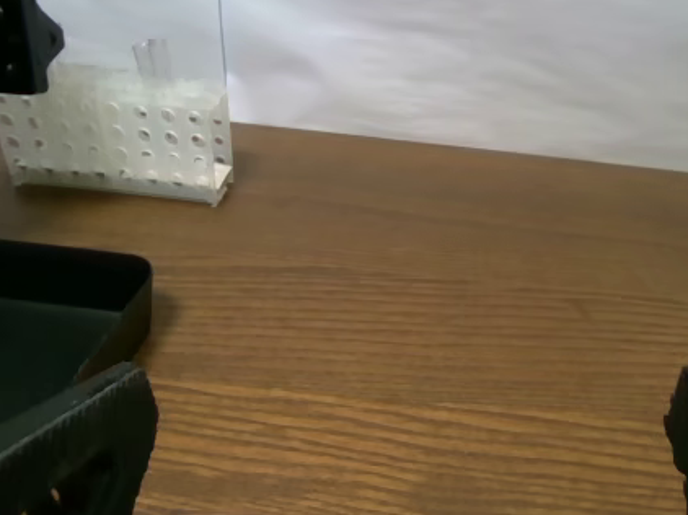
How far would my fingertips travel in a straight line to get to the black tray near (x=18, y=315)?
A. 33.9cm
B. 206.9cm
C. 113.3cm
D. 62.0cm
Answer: A
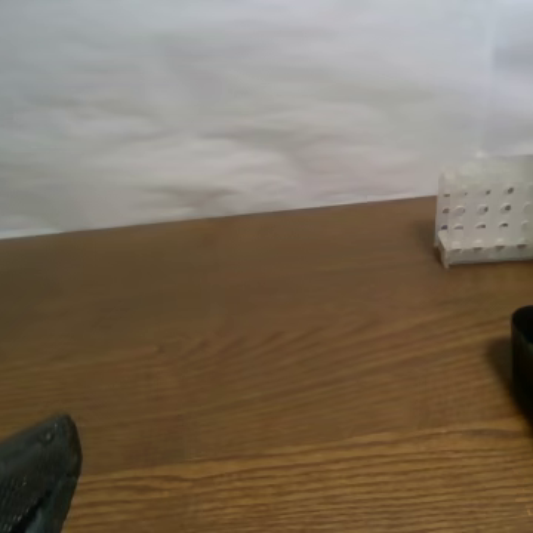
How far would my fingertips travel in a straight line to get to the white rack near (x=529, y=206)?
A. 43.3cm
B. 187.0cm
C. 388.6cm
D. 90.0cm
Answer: A
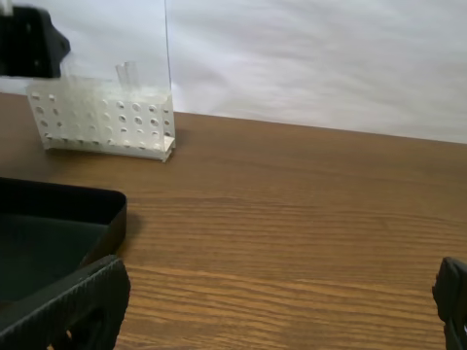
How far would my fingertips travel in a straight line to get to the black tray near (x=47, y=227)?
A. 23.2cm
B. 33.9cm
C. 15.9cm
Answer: B
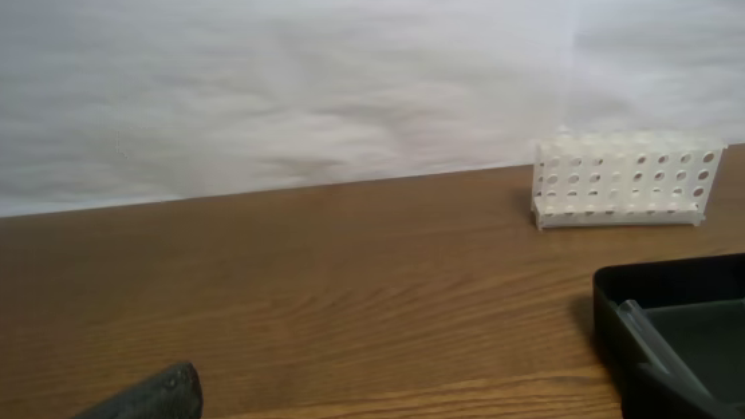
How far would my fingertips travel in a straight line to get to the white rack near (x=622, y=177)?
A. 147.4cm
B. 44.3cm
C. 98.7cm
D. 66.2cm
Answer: B
